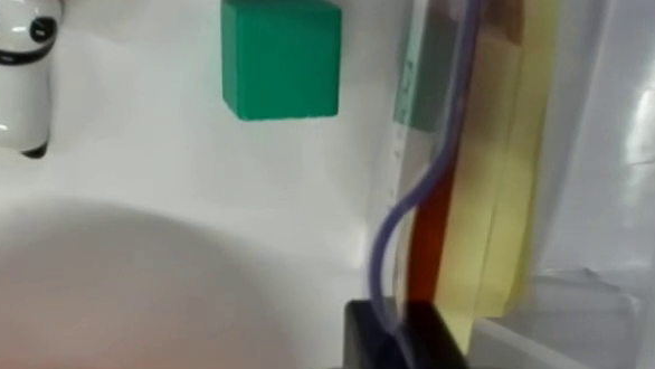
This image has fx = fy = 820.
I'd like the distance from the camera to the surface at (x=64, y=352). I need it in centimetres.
27.4 centimetres
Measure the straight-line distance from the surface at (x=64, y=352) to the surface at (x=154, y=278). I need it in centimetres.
4.2 centimetres
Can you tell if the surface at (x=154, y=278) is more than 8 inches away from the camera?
yep
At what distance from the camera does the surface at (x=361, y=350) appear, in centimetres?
14.8 centimetres
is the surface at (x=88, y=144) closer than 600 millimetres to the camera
yep
